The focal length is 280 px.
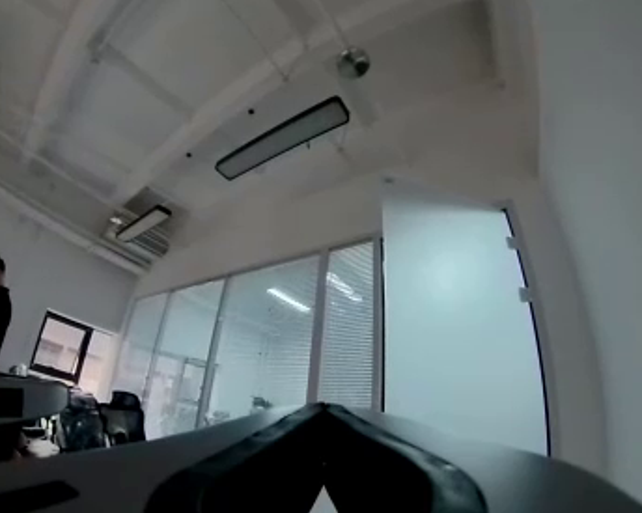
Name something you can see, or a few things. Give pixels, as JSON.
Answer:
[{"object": "glass door", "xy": [456, 329]}]

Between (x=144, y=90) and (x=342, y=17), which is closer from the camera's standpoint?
(x=342, y=17)

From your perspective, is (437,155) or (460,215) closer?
(460,215)

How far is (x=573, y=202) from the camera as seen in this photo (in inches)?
41.54

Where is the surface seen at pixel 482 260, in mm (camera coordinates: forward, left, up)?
(1372, -857, -17)

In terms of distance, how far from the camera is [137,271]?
166.49 inches

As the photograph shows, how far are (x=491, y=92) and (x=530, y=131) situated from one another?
0.645 meters

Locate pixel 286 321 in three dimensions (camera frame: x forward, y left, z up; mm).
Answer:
(2164, 272, -510)

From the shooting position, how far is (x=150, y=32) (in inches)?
73.29

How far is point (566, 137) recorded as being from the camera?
94.3cm

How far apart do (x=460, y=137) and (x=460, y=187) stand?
53.5 centimetres

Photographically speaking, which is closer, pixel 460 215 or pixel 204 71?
pixel 460 215

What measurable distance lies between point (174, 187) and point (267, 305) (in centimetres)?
250.2

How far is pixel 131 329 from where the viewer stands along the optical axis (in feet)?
12.152

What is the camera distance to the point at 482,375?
106.7 centimetres

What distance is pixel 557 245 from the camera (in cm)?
130.9

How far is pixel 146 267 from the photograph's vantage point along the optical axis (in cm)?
428.3

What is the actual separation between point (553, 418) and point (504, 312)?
22.75 inches
